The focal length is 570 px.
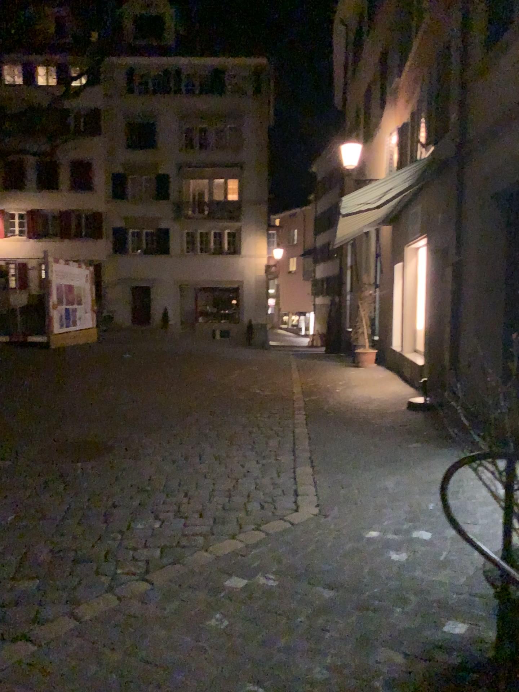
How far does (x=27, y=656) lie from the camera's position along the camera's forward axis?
7.66 feet

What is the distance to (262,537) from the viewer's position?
3.39 m

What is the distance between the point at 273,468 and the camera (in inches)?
186

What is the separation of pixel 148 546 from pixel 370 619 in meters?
1.37

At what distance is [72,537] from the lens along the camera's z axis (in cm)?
344

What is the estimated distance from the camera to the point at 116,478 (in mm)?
4434

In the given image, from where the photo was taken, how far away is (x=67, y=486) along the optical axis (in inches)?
168

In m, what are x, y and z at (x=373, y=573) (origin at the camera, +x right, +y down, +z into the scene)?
(0.58, 1.20, 2.91)

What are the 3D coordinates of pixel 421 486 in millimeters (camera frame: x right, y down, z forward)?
(1181, 1072, 4133)

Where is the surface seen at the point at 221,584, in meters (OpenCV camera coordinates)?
(-0.18, 1.23, 2.86)

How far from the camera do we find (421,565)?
9.75ft

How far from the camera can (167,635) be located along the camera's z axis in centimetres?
244

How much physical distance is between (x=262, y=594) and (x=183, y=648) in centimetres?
52

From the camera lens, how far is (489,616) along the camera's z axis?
2.47m
